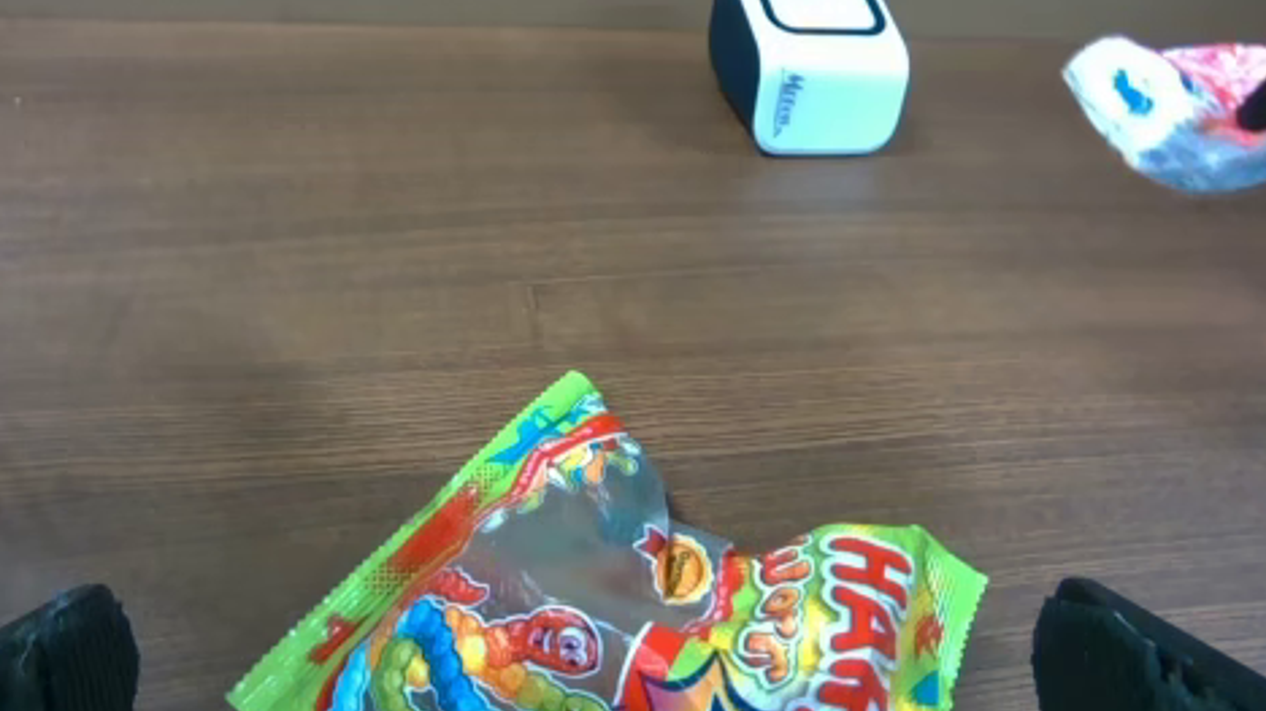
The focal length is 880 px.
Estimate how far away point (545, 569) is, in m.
0.235
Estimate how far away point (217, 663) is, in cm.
24.0
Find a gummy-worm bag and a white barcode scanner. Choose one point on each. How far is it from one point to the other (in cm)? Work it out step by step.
Gummy-worm bag: pixel (561, 655), depth ≈ 20.0 cm
White barcode scanner: pixel (807, 47), depth ≈ 46.5 cm
Offset across the image ≈ 25.3 cm
Depth offset = 46.5 - 20.0 = 26.5 cm
Total distance = sqrt(offset across the image^2 + depth offset^2) = sqrt(25.3^2 + 26.5^2) = 36.6 cm
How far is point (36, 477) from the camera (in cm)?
28.1
